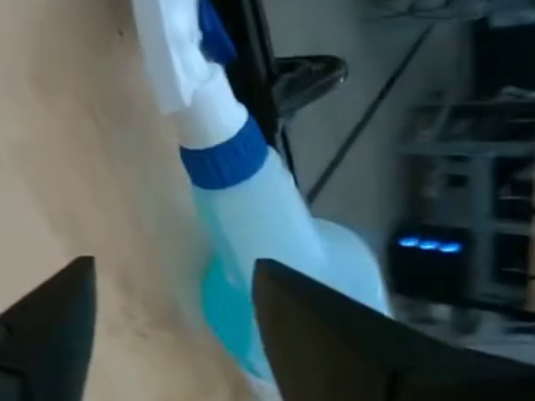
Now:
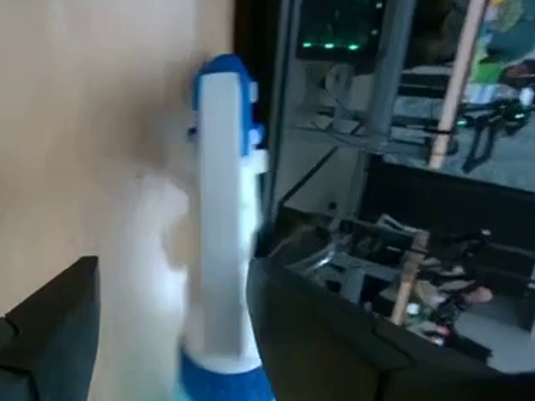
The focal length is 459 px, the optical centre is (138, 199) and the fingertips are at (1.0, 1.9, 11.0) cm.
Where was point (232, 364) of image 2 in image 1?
[223, 135]
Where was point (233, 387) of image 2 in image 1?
[229, 153]
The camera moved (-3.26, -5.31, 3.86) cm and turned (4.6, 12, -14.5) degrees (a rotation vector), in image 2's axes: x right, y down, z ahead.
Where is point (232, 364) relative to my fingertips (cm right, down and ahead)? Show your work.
In image 1: (223, 135)
Lens distortion: small
Corrected for the turn = (223, 135) rotated by (-4.6, -12, 14.5) degrees = (135, 184)
Shift in y = 184 - 364 = -180 px
Pixels from centre = 184 - 199 = -15 px
Depth = (focal length * move down - pixels from centre * move ahead) / shift = (459 * (-5.31) - (-15) * 3.86) / (-180) = (-2437.29 - (-57.9)) / (-180) = -2379.39 / (-180) = 13.2 cm
Right of the camera = (x - centre x) * depth / focal length = (232 - 138) * 13.2 / 459 = 2.7 cm
Down from the camera = (y - centre y) * depth / focal length = (364 - 199) * 13.2 / 459 = 4.7 cm
Offset = (right, down, depth) - fingertips = (2.7, 4.7, 13.2) - (1.0, 1.9, 11.0) = (1.7, 2.8, 2.2) cm
If I closed now, would that point be between the fingertips? no
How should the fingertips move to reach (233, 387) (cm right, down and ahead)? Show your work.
In image 1: (229, 153)
Lens distortion: small
Corrected for the turn = (229, 153) rotated by (-4.6, -12, 14.5) degrees = (136, 202)
Shift in y = 202 - 387 = -185 px
Pixels from centre = 202 - 199 = 3 px
Depth = (focal length * move down - pixels from centre * move ahead) / shift = (459 * (-5.31) - 3 * 3.86) / (-185) = (-2437.29 - 11.58) / (-185) = -2448.87 / (-185) = 13.2 cm
Right of the camera = (x - centre x) * depth / focal length = (233 - 138) * 13.2 / 459 = 2.7 cm
Down from the camera = (y - centre y) * depth / focal length = (387 - 199) * 13.2 / 459 = 5.4 cm
Offset = (right, down, depth) - fingertips = (2.7, 5.4, 13.2) - (1.0, 1.9, 11.0) = (1.7, 3.5, 2.2) cm
If I closed now, would that point be between the fingertips? no
